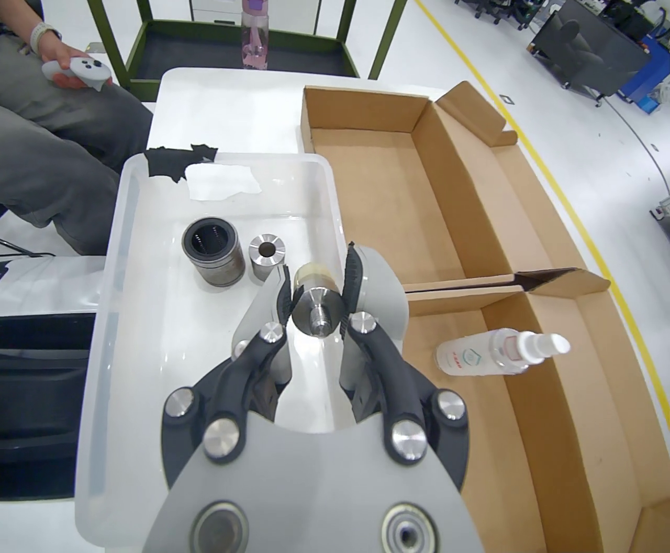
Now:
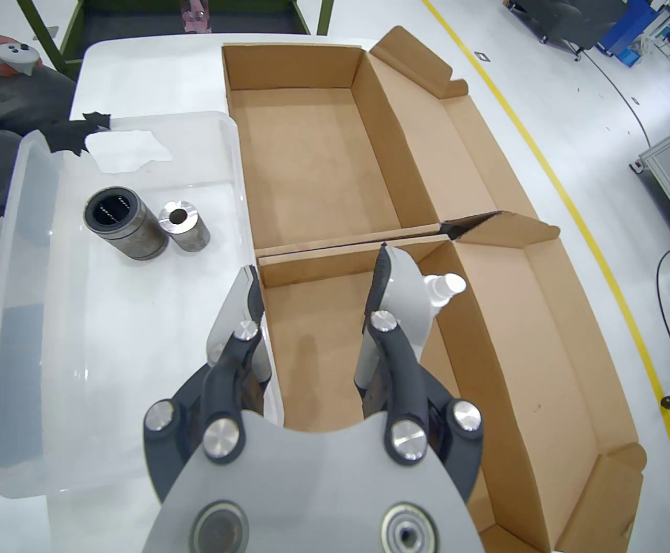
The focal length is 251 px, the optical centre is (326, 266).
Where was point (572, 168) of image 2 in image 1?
[595, 211]
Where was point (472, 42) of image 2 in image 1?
[497, 85]
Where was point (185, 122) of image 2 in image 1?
[284, 162]
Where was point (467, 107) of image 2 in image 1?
[516, 155]
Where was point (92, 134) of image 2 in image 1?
[195, 164]
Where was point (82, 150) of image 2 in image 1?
[181, 177]
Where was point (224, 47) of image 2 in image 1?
[306, 89]
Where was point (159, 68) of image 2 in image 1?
[235, 101]
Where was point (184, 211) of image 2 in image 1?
[272, 245]
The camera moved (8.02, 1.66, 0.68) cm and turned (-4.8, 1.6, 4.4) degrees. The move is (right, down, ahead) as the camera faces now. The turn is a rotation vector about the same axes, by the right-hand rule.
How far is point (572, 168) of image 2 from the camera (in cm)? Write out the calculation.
In image 1: (595, 211)
Lens distortion: too large to triangulate
Depth by eye: about 154.7 cm
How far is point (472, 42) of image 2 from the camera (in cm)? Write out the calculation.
In image 1: (497, 85)
Lens distortion: too large to triangulate
Depth by eye: about 187.0 cm
